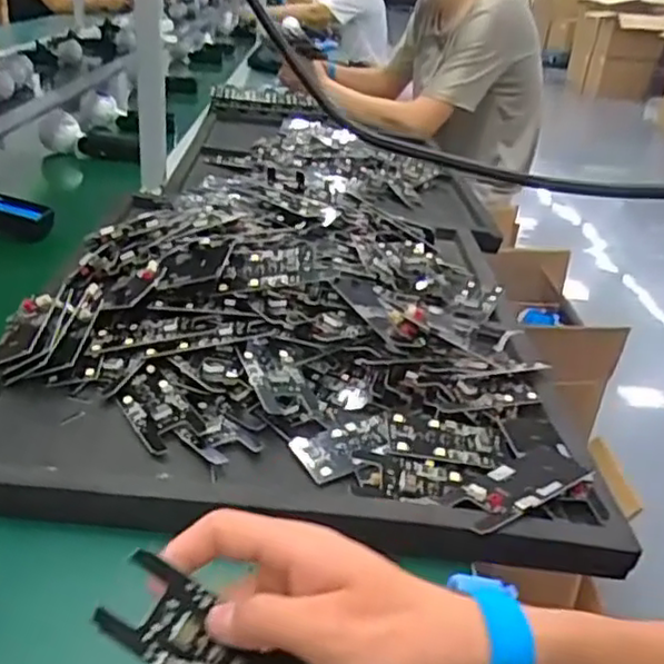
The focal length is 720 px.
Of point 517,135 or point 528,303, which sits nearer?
point 528,303

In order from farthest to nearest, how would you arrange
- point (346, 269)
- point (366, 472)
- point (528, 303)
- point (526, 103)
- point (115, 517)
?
point (526, 103) > point (528, 303) > point (346, 269) > point (366, 472) > point (115, 517)

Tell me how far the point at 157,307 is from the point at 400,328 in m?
0.194

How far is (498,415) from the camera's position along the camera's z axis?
0.528 meters

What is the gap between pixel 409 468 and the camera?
452mm

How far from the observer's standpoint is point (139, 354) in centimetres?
52.6

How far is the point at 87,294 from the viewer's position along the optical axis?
1.917ft

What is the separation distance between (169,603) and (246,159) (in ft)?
2.761

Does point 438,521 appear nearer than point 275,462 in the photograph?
Yes

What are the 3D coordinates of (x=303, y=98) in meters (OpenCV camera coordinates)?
(-0.055, -0.432, 1.356)

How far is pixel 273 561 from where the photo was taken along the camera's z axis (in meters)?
0.303

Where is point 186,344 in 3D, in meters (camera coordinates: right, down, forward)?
(-0.108, 0.009, 0.527)

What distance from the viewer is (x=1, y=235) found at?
79.4 centimetres

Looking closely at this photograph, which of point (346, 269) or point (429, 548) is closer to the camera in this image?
point (429, 548)

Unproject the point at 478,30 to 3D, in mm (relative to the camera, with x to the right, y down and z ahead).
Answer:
(269, -555, 1380)

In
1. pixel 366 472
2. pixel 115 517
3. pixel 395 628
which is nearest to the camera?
pixel 395 628

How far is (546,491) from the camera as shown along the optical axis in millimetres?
443

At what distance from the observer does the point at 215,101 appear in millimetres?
1310

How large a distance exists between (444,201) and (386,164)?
4.23 inches

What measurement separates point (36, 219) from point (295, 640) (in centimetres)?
64.7

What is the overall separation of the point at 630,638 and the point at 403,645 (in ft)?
0.382

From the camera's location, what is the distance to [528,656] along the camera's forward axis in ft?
0.952

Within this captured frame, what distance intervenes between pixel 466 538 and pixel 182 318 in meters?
0.273
